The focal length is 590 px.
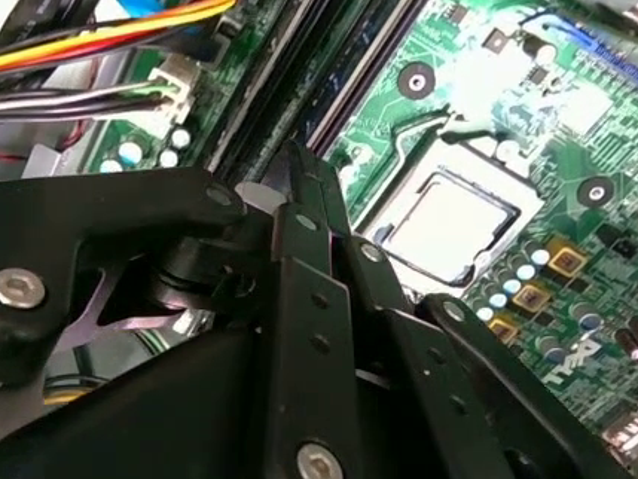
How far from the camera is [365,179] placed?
0.674ft

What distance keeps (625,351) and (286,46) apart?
0.180 metres

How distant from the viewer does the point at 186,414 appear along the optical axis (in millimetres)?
70

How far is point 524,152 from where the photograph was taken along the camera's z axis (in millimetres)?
202

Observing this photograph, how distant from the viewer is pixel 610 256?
0.736ft

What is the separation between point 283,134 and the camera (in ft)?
0.626

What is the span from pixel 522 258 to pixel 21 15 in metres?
0.179

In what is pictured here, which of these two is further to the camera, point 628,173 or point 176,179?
point 628,173

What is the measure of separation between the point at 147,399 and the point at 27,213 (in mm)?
34

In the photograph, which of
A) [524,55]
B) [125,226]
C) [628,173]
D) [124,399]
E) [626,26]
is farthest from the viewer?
[628,173]

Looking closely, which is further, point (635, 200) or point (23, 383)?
point (635, 200)

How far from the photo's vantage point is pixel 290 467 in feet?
0.202

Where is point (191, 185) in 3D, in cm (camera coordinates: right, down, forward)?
(-2.5, -1.1, 11.2)

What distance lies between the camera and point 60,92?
14.1cm

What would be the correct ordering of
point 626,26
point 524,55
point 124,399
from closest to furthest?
point 124,399
point 626,26
point 524,55

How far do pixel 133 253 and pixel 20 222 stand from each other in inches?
0.90

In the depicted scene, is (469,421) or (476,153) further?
(476,153)

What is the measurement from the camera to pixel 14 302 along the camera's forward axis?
0.066 metres

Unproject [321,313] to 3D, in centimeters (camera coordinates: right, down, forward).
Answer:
(0.0, 1.1, 9.1)

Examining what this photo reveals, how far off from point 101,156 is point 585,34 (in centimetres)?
15.9

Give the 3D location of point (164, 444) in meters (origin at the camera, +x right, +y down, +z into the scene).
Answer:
(-0.017, 0.023, 0.065)

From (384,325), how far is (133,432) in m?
0.050

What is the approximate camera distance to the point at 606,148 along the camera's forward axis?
0.666ft
